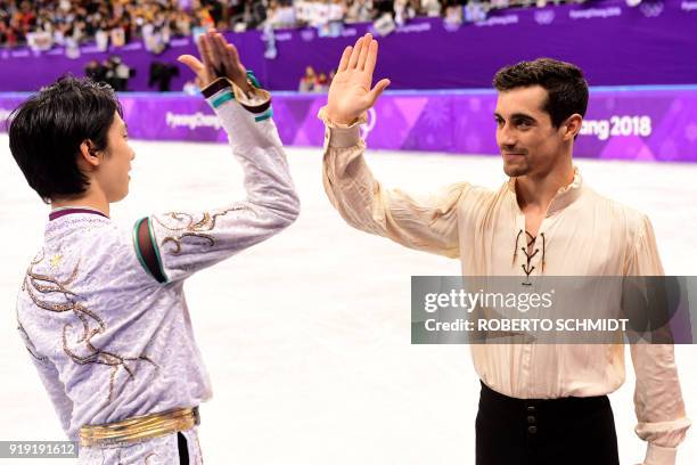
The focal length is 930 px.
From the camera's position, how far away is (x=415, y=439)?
420cm

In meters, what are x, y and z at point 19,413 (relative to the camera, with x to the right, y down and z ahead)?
(-1.62, 0.89, 4.58)

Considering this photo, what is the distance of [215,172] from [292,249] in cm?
610

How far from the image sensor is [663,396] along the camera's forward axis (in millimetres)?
2346

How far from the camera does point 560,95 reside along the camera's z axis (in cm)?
237

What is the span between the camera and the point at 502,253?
238cm

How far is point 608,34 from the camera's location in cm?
1591

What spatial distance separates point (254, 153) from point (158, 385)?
0.53 metres

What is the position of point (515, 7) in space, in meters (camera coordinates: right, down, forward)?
(3.09, -4.17, 17.20)

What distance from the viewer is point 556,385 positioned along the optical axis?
230 centimetres

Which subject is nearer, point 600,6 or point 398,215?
point 398,215

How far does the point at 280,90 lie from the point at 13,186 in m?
8.97

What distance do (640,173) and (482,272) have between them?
1018cm

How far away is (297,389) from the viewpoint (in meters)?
4.82

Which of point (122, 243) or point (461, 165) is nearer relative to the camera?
point (122, 243)

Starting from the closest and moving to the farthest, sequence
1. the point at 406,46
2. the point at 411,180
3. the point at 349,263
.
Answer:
the point at 349,263, the point at 411,180, the point at 406,46

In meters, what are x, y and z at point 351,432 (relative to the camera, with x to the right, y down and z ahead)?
(0.01, 0.92, 4.26)

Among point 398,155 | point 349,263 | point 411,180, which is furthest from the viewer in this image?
point 398,155

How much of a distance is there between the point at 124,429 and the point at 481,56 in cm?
1642

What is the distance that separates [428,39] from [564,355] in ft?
55.2

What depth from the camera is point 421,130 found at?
16062 mm

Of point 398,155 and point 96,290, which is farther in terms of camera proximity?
point 398,155

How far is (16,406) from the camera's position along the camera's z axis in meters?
4.68
